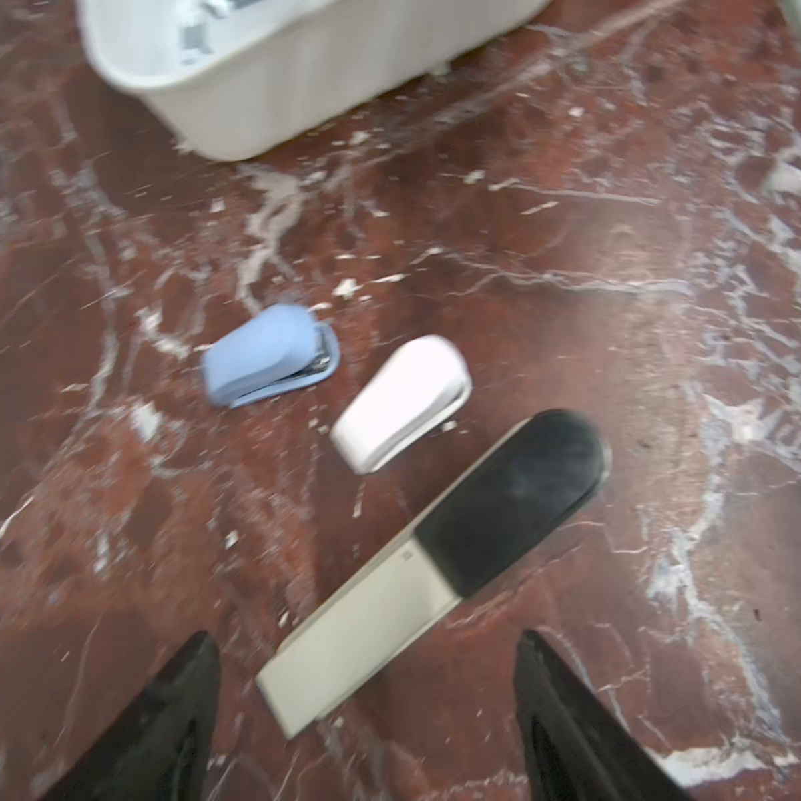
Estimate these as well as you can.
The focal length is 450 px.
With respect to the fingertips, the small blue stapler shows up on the left side of the frame.
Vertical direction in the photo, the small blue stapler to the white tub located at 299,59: up.
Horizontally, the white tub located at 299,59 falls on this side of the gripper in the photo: left
